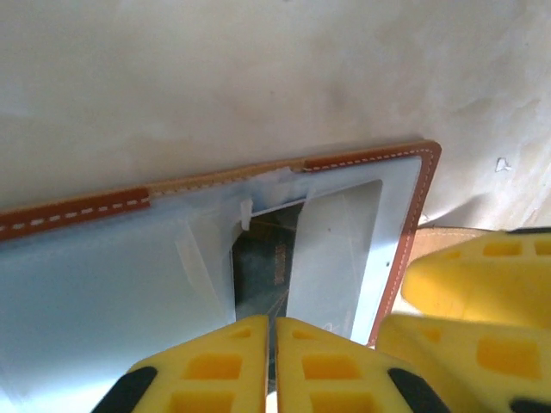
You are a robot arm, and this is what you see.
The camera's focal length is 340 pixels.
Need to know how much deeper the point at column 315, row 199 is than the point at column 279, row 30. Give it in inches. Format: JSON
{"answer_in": 1.0}
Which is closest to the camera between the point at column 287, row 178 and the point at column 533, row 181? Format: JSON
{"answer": "point at column 287, row 178"}
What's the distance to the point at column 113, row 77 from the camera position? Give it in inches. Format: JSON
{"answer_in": 2.6}
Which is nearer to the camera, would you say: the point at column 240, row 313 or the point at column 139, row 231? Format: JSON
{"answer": "point at column 139, row 231"}
